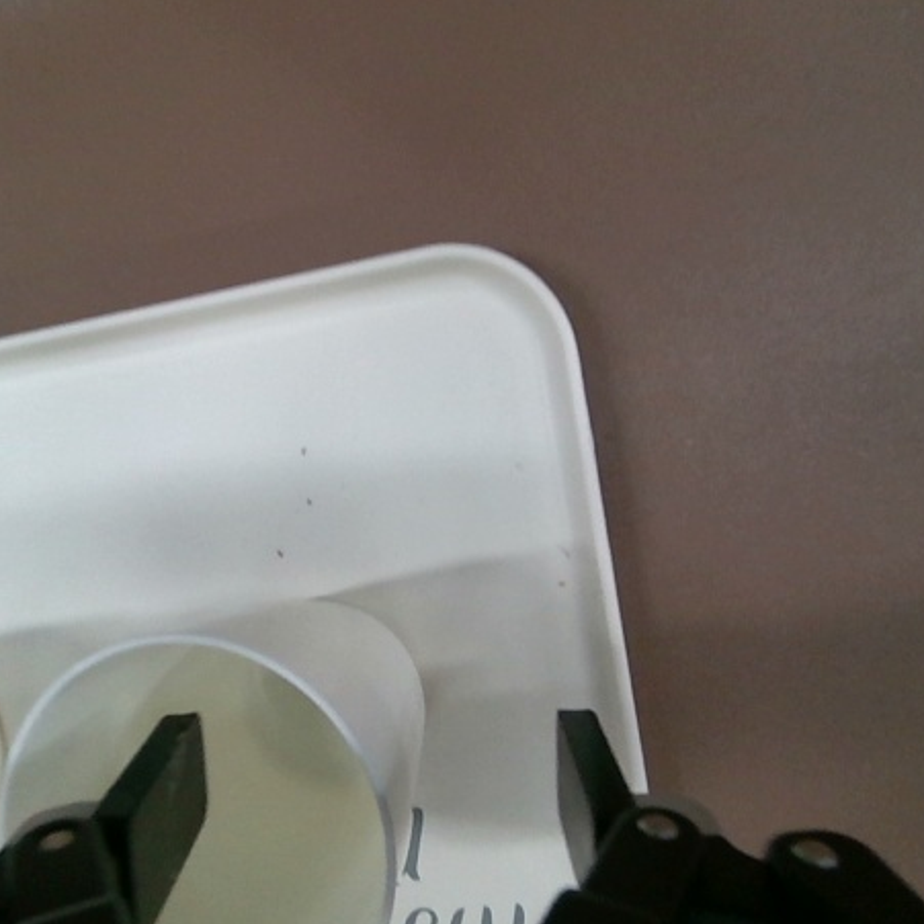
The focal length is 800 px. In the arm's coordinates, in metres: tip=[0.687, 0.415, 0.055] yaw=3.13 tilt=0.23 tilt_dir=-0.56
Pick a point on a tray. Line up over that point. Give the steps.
Tray: pixel (285, 429)
Going straight down, the gripper lands at: (378, 740)
Gap right in the picture: about -0.041 m
Gap up in the picture: about 0.067 m
Picture right, in the arm's axes = (cos(yaw), sin(yaw)) = (cos(3.13), sin(3.13)) = (-1.000, 0.012)
Picture up, in the arm's axes = (-sin(yaw), cos(yaw)) = (-0.012, -1.000)
Move = gap right * picture right + gap up * picture up = -0.041 * (-1.000, 0.012) + 0.067 * (-0.012, -1.000) = (0.040, -0.067) m
Goal = tip + move = (0.687, 0.415) + (0.040, -0.067) = (0.727, 0.348) m
Distance to move = sqrt(0.040^2 + (-0.067)^2) = 0.078 m
Lined up before moving (within 0.02 m)? 0.078 >= 0.02, so no
